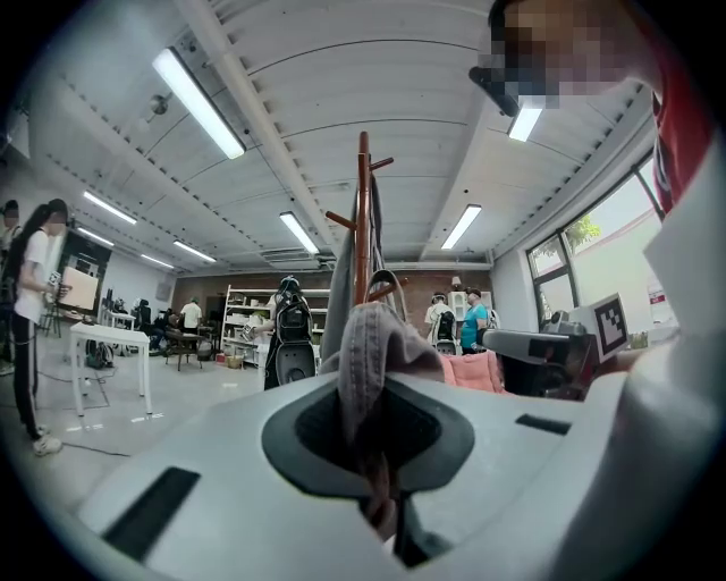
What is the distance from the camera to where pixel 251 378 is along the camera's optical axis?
2.429 metres

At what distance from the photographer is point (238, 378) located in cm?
231.3

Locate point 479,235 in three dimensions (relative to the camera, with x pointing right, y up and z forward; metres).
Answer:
(2.413, 1.123, 3.103)

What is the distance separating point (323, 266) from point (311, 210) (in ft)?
6.008

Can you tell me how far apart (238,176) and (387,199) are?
2095 mm

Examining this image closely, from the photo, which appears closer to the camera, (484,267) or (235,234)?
(235,234)

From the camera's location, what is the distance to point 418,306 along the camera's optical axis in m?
3.859

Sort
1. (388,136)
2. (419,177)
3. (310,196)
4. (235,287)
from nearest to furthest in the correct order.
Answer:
(388,136) < (419,177) < (310,196) < (235,287)

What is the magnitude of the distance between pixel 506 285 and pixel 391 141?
12.535 ft

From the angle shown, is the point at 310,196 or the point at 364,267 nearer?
the point at 364,267

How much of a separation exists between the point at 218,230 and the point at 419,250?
14.543ft

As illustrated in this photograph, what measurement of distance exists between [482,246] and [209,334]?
720.3cm

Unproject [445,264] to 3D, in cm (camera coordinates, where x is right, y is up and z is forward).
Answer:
(193.2, 57.3, 382.1)

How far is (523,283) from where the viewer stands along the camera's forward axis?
278.6 cm

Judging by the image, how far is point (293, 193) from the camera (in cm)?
217.9

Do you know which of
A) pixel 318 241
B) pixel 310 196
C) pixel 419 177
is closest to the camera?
pixel 419 177

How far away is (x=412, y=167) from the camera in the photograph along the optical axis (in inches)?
68.98

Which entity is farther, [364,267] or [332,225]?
[332,225]

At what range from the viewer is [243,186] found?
6.257 ft

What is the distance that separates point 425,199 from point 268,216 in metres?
2.616

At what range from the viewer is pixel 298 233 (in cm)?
259.9

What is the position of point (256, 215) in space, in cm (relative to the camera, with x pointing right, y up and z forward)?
(-186.4, 129.4, 257.0)

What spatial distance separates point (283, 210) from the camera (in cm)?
253.0
